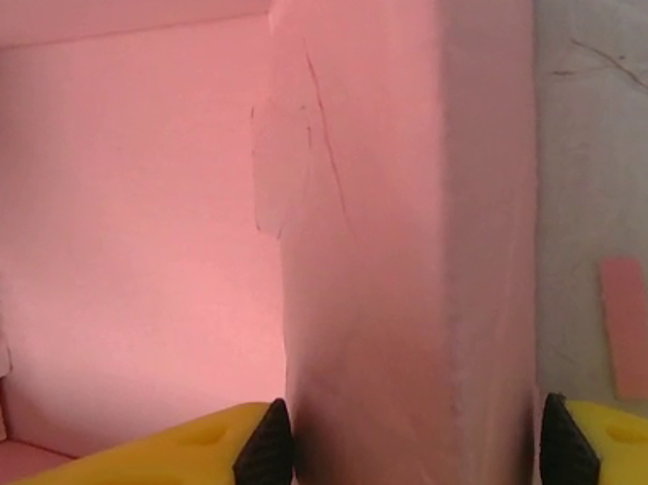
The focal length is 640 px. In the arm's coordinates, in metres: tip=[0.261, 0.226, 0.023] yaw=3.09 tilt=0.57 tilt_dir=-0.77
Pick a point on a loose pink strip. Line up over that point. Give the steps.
Loose pink strip: at (629, 326)
Going straight down, the gripper lands at: (415, 435)
Gap right in the picture: about 0.027 m
Gap up in the picture: about 0.015 m
Picture right, in the arm's axes = (cos(yaw), sin(yaw)) = (cos(3.09), sin(3.09)) = (-0.999, 0.052)
Picture up, in the arm's axes = (-sin(yaw), cos(yaw)) = (-0.052, -0.999)
Move = gap right * picture right + gap up * picture up = 0.027 * (-0.999, 0.052) + 0.015 * (-0.052, -0.999) = (-0.028, -0.014) m
Goal = tip + move = (0.261, 0.226) + (-0.028, -0.014) = (0.233, 0.212) m
Distance to move = sqrt((-0.028)^2 + (-0.014)^2) = 0.031 m
Lined up already (within 0.02 m)? 0.031 >= 0.02, so no
